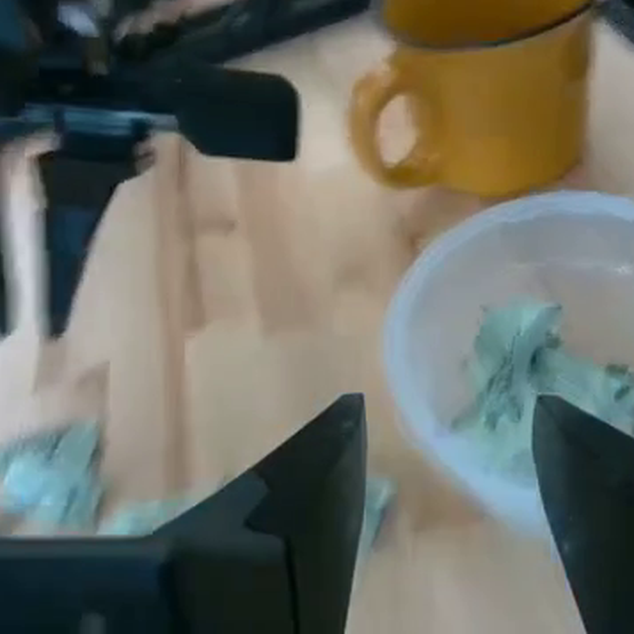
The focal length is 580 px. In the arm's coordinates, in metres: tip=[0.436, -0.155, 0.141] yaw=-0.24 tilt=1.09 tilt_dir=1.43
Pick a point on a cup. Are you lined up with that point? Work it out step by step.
Cup: pixel (487, 64)
Going straight down, the gripper lands at: (493, 609)
Gap right in the image ≈ 0.024 m
Gap up in the image ≈ 0.191 m
Image right, in the arm's axes = (cos(yaw), sin(yaw)) = (cos(-0.24), sin(-0.24)) = (0.971, -0.238)
Image up, in the arm's axes = (-sin(yaw), cos(yaw)) = (0.238, 0.971)
Move = gap right × image right + gap up × image up = 0.024 × (0.971, -0.238) + 0.191 × (0.238, 0.971) = (0.069, 0.180) m
Goal = tip + move = (0.436, -0.155) + (0.069, 0.180) = (0.505, 0.025) m
Length of the move = √(0.069² + 0.180²) = 0.193 m
Lined up (within 0.02 m)? 0.193 ≥ 0.02, so no
